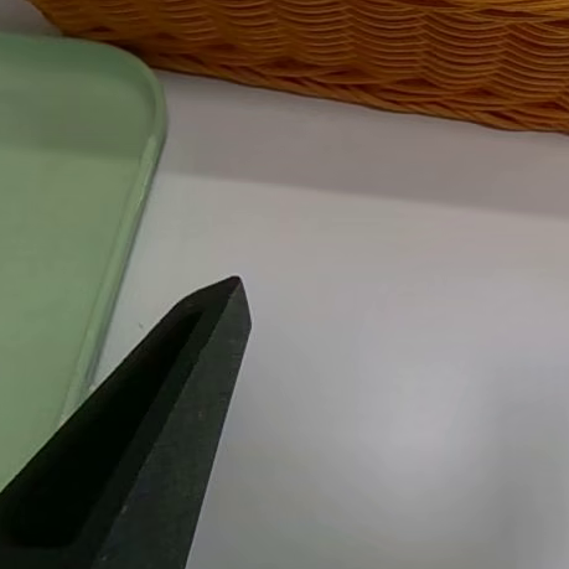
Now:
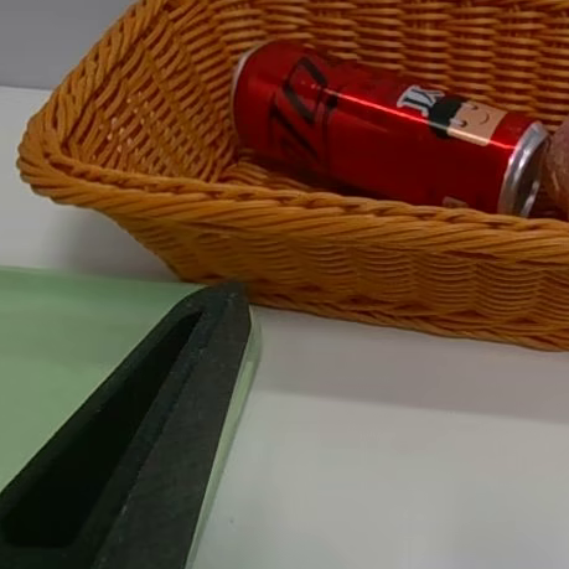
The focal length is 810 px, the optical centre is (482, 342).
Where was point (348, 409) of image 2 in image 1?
[276, 196]
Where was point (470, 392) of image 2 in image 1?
[419, 177]
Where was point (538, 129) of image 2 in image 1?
out of view
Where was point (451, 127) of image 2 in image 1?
out of view
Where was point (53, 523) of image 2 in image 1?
on the gripper
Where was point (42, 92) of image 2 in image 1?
out of view
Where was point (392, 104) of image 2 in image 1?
out of view
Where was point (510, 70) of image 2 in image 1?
out of view
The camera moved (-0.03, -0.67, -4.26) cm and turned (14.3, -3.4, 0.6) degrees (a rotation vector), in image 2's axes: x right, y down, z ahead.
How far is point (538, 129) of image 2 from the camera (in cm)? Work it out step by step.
Match in image 1: out of view, so can't triangulate
Estimated depth ~ 37.3 cm
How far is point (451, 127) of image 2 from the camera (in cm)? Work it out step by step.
Match in image 1: out of view, so can't triangulate
Estimated depth ~ 36.8 cm
